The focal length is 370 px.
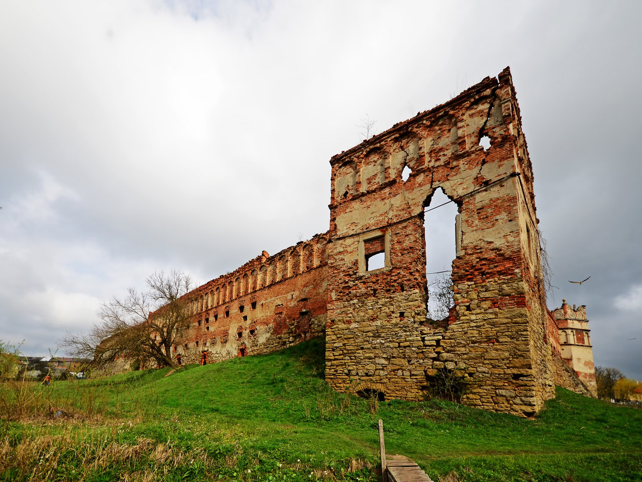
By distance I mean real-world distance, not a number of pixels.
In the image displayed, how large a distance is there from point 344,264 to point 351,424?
543 cm

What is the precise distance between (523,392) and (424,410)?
225 centimetres

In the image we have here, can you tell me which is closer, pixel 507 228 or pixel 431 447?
pixel 431 447

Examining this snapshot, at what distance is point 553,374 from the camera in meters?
11.6

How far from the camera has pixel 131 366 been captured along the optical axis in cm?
2923

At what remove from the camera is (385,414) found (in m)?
9.10

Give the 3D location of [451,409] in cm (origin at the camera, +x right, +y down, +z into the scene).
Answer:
(308, 397, 887)

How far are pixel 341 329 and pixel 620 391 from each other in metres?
60.4

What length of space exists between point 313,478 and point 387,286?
6.84m

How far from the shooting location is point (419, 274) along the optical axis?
10936mm

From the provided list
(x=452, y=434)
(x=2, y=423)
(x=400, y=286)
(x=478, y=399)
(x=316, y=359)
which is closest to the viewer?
(x=2, y=423)

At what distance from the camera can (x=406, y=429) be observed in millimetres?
7937

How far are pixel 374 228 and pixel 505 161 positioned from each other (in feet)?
14.0

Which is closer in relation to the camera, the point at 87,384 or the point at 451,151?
the point at 87,384

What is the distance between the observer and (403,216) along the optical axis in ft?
38.5

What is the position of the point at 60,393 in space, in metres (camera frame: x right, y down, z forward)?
(-6.13, 3.58, 8.73)

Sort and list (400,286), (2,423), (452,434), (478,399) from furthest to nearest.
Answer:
(400,286), (478,399), (452,434), (2,423)

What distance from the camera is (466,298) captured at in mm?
9846

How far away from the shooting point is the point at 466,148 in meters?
11.0

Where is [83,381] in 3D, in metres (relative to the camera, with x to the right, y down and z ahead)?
(-6.02, 3.56, 9.41)

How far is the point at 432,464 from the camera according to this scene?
18.4ft

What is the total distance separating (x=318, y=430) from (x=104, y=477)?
4208 millimetres

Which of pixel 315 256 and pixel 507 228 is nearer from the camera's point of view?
pixel 507 228
